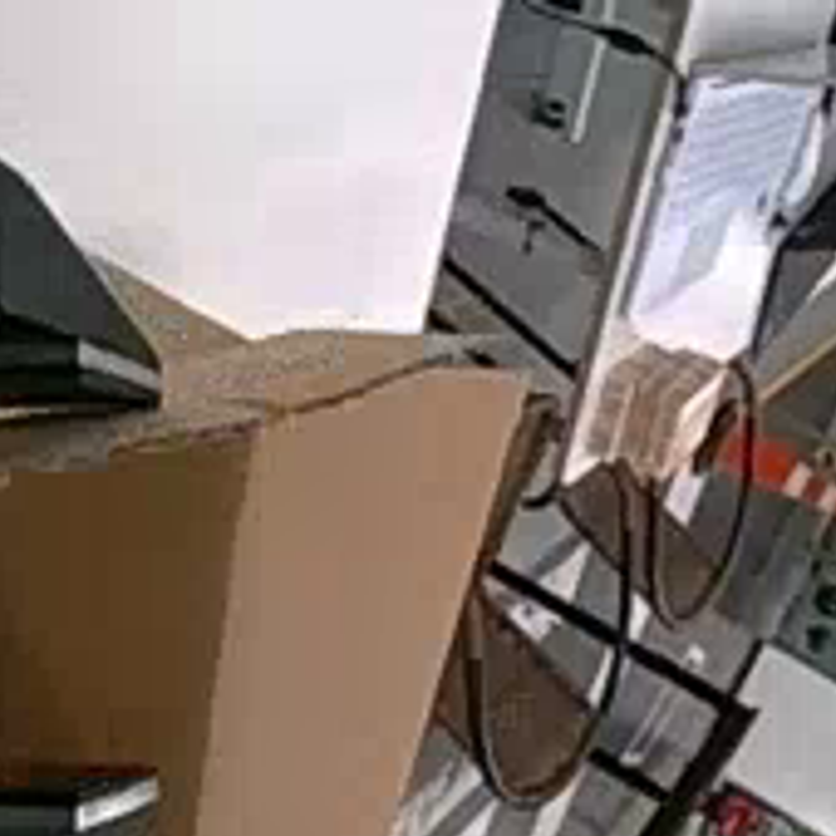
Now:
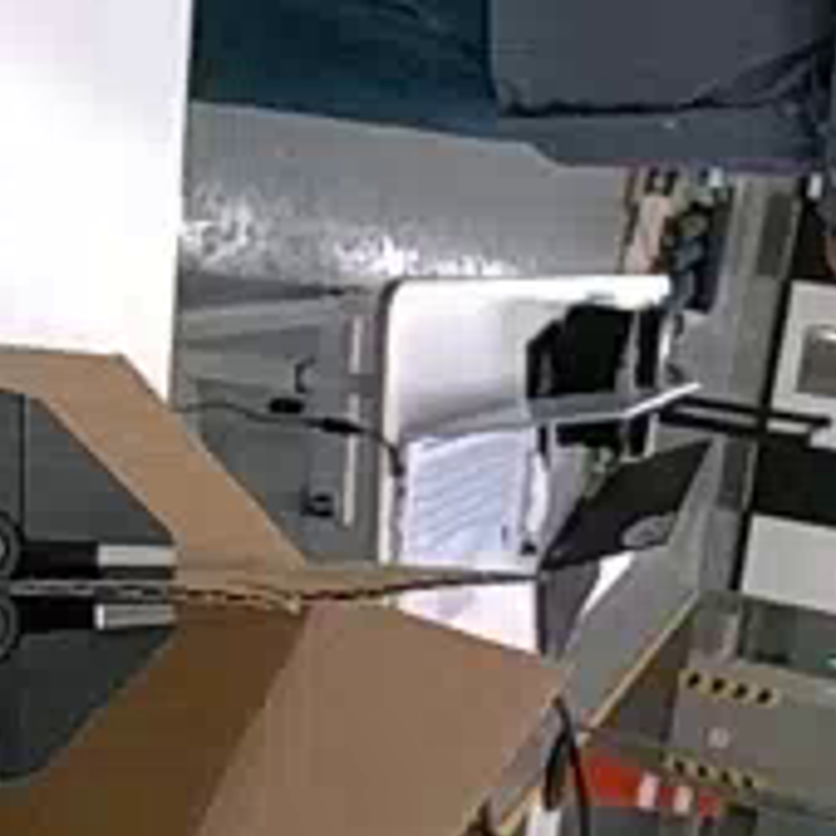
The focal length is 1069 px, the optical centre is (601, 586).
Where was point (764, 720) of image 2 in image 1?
out of view
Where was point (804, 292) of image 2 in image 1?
out of view
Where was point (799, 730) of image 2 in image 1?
out of view
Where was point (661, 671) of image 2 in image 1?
out of view
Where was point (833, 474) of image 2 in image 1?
out of view
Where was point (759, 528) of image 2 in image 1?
out of view
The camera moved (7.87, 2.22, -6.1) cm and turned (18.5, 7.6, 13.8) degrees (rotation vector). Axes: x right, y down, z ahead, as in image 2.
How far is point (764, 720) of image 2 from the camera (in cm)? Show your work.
In image 1: out of view, so can't triangulate
Estimated depth ~ 806.0 cm
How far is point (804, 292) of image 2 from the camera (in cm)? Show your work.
In image 1: out of view, so can't triangulate
Estimated depth ~ 958.1 cm
